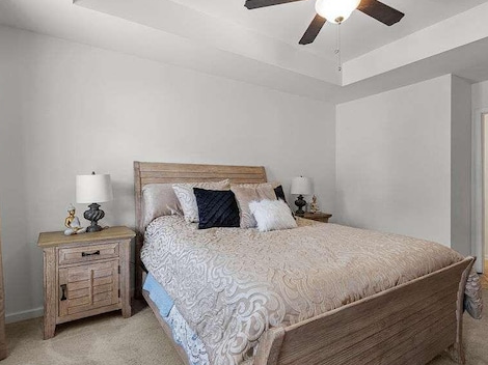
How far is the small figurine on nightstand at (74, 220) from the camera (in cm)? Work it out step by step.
Edges: (71, 205), (71, 234)
True size ≈ 26.3 cm
Size in the image = 234 − 205 = 29 px
Focal length ≈ 290 px
Depth = focal length × true size / size in the image = 290 × 26.3 / 29 = 263.0 cm
